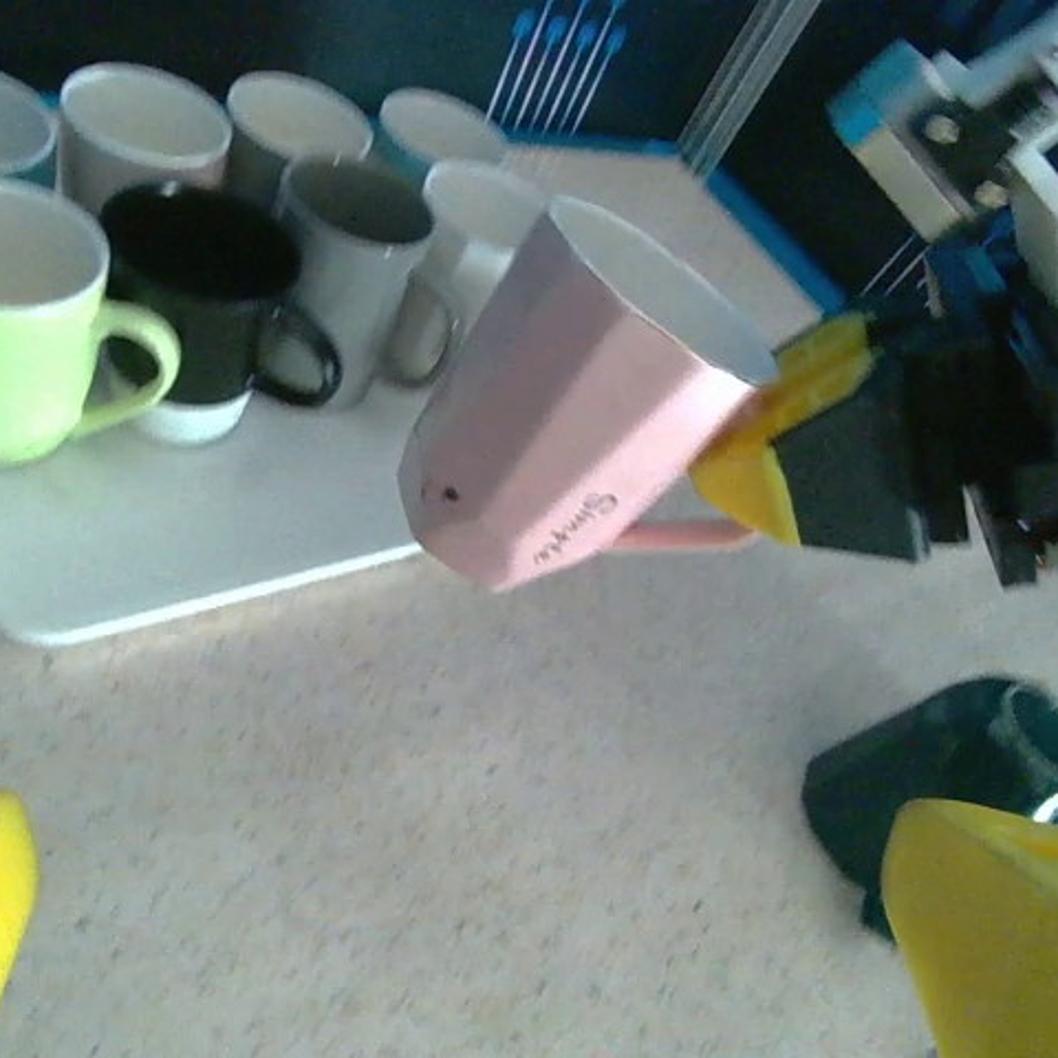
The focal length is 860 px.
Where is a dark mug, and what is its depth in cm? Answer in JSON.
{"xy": [203, 254], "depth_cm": 41.5}
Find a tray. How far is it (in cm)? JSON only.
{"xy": [124, 534], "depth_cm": 39.4}
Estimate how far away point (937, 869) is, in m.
0.084
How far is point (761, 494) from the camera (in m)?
0.250
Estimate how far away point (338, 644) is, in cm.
40.2
